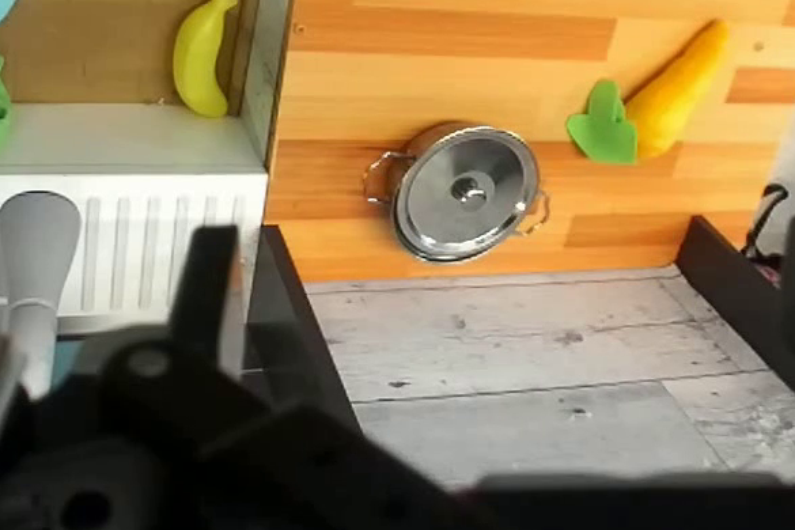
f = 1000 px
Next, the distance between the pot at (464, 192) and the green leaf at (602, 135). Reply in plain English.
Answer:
Roughly 119 millimetres in a straight line.
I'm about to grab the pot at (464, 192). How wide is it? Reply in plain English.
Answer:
It's about 106 millimetres across.
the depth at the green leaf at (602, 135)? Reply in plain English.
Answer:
Approximately 718 millimetres.
